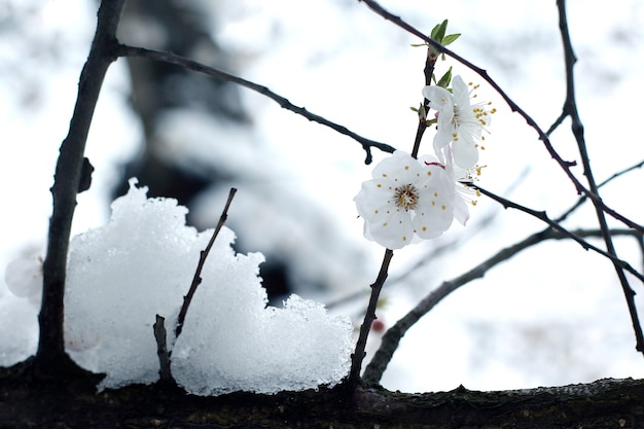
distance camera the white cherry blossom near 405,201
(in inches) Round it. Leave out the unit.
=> 11
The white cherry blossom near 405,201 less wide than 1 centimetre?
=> No
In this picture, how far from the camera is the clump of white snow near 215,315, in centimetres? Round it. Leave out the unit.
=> 27
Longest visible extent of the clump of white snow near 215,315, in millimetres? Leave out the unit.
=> 77
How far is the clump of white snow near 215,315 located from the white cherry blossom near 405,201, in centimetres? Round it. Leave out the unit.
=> 6
